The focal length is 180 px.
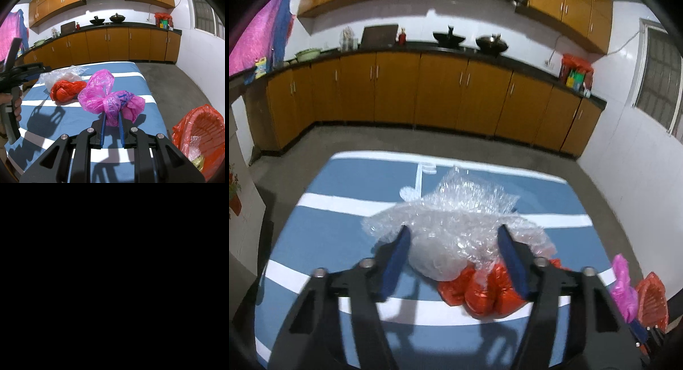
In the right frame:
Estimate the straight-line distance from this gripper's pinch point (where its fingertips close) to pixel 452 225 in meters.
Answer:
0.012

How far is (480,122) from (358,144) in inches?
41.90

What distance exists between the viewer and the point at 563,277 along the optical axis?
0.064m

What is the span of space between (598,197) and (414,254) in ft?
6.123

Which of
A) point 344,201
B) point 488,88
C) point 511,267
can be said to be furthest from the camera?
point 488,88

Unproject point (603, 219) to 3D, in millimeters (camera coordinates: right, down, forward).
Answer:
(1252, 277, 1072)

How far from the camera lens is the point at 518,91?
1.271 metres

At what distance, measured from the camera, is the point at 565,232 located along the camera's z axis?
25.1cm

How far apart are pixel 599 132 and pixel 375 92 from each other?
90.56 inches

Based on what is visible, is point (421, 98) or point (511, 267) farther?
point (421, 98)

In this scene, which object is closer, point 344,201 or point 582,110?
point 344,201

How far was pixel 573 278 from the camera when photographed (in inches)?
2.46

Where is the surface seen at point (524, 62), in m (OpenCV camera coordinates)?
(0.784, -1.412, 1.489)

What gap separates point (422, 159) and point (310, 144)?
59.73 inches

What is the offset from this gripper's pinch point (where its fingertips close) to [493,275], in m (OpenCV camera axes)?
(0.033, 0.042, 0.006)

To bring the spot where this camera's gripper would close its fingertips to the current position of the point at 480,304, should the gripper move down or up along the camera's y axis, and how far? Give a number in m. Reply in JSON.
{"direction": "down", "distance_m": 0.067}

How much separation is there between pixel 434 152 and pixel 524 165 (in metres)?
0.760

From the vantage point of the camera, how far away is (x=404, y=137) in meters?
1.423

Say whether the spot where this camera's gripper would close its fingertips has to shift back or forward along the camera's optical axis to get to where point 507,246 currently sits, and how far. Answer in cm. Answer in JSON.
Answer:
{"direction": "back", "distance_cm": 3.4}

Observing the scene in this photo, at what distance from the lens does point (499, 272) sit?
13.7 centimetres

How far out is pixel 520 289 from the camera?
70 mm

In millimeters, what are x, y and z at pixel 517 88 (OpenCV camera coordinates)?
(523, -837, 1256)

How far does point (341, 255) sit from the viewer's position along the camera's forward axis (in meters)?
0.166

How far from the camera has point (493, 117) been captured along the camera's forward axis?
144.8 centimetres

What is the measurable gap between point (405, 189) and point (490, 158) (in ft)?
3.962

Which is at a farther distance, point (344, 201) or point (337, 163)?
point (337, 163)

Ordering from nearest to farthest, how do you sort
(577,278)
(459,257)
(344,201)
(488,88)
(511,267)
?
(577,278) < (511,267) < (459,257) < (344,201) < (488,88)
